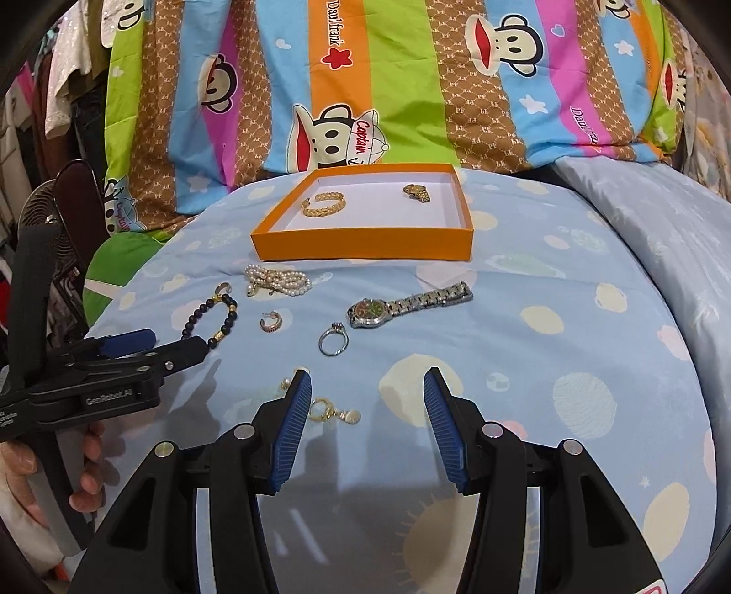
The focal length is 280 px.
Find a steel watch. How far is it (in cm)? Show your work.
Location: (408, 304)
Edge pixels: (347, 317), (472, 295)
Size in pixels = sqrt((472 - 347)^2 + (317 - 295)^2) = 127 px
Real size: about 9.4 cm
Distance from the camera = focal length * real size / size in pixels = 280 * 9.4 / 127 = 20.7 cm
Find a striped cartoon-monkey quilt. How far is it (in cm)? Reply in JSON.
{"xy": [389, 82], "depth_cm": 45.5}
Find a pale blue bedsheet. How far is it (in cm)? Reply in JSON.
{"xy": [570, 329], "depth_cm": 16.7}
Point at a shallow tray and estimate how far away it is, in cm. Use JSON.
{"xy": [362, 249], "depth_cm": 24.8}
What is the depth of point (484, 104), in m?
0.426
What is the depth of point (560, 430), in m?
0.120
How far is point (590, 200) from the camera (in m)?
0.304
